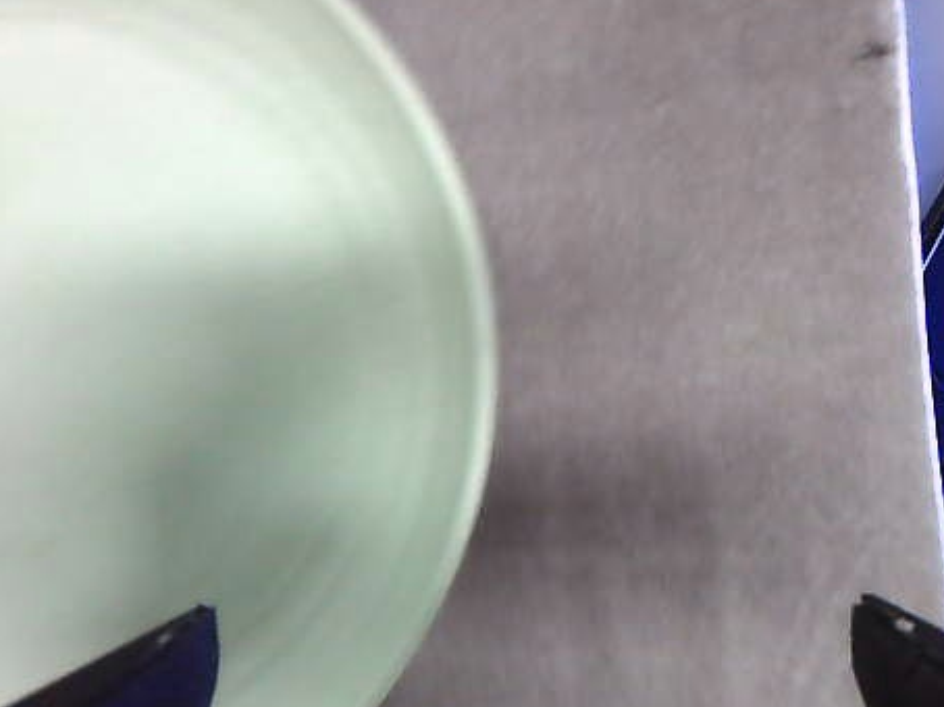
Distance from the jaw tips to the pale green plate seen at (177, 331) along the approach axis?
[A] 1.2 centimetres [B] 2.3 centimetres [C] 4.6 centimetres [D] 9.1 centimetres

[D] 9.1 centimetres

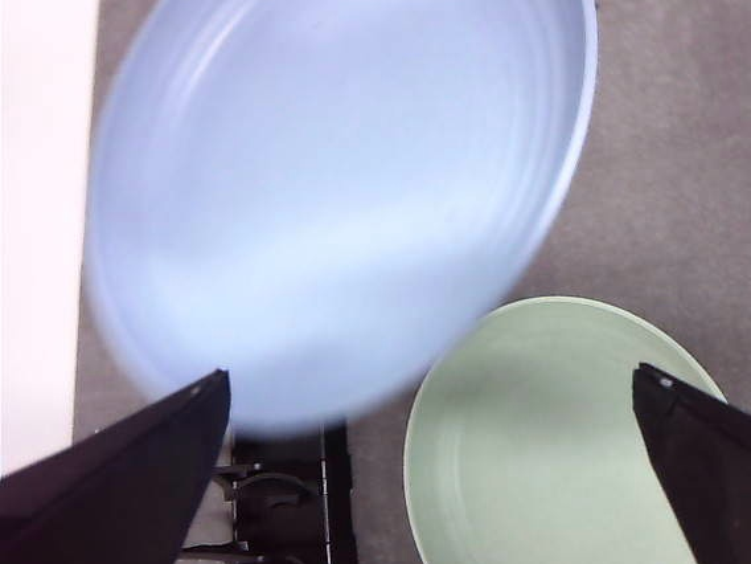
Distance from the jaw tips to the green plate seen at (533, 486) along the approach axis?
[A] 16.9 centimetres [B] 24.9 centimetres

[A] 16.9 centimetres

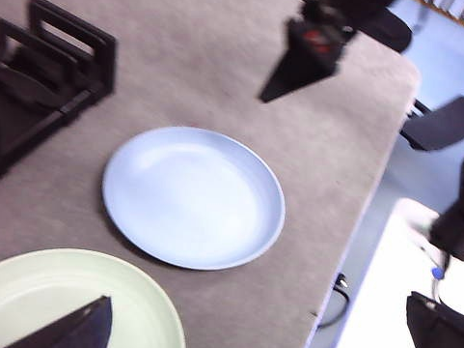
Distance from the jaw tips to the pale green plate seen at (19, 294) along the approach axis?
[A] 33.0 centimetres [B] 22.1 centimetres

[B] 22.1 centimetres

